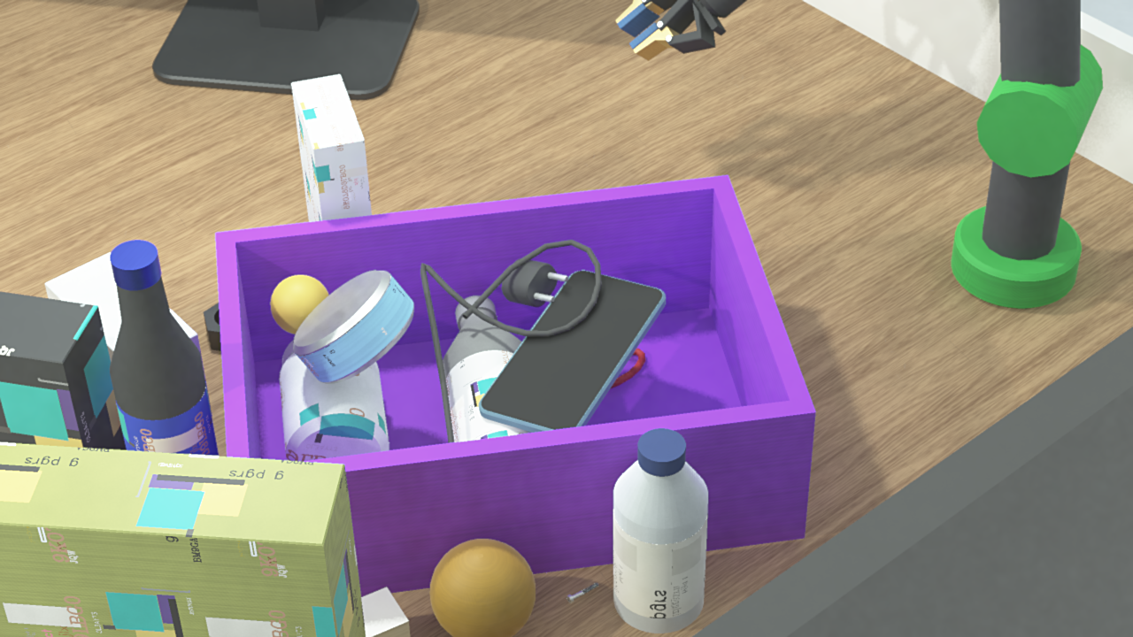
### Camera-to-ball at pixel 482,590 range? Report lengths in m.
1.29 meters.

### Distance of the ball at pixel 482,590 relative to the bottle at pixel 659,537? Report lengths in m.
Around 0.12 meters, point to point.

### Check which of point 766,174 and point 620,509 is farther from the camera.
I'd go with point 766,174.

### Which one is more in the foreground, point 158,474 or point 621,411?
The closer one is point 158,474.

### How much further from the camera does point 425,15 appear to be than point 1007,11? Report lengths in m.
Point 425,15 is 0.46 meters farther back.

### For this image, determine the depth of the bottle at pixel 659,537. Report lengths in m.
It's roughly 1.28 meters from the lens.

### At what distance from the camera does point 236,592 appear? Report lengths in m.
Looks like 1.07 meters.

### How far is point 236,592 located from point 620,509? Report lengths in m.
0.30 meters or so.

